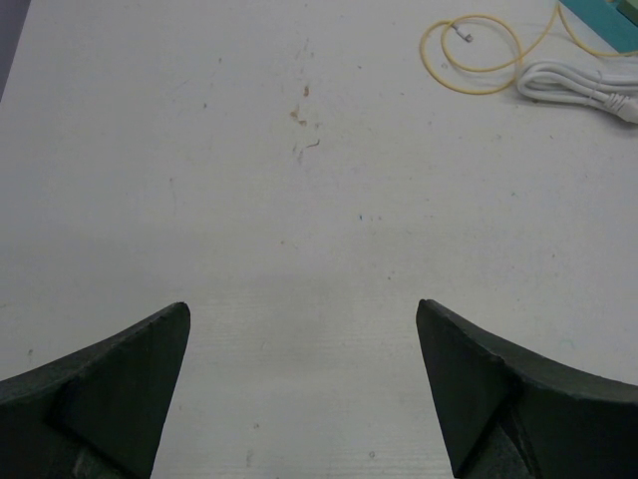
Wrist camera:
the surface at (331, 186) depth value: 0.376 meters
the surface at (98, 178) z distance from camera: 0.363 meters
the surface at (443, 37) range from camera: 0.452 meters
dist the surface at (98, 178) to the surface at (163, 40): 0.178 meters
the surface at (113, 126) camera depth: 0.383 meters
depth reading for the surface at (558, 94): 0.416 meters
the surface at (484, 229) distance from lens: 0.371 meters
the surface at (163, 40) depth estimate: 0.425 meters
